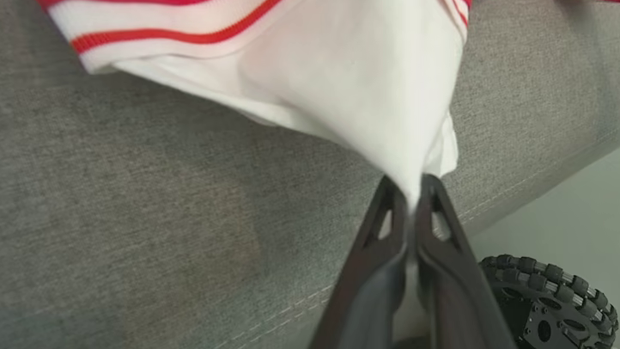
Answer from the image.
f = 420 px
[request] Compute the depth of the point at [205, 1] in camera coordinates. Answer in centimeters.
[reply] 12.8
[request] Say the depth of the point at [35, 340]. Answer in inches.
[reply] 5.1
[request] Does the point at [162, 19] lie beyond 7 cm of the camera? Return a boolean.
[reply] true
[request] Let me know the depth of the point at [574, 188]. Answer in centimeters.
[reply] 71.4
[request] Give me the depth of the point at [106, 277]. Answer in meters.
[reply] 0.136
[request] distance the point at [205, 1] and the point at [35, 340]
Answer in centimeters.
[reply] 10.5
